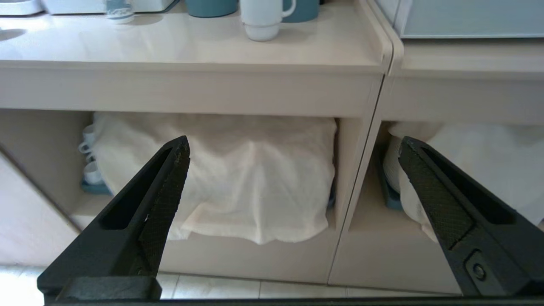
Input: How much more depth does the surface at x=523, y=199 have than the surface at x=55, y=97? Report lengths in inches. Number only.
Output: 6.7
Input: How far into the scene is the surface at x=256, y=71, counting from the camera? Report lengths in inches. Number only.
Output: 18.0
Input: the camera and the surface at x=485, y=19 less than 7.9 in apart? Return a boolean.
Output: false
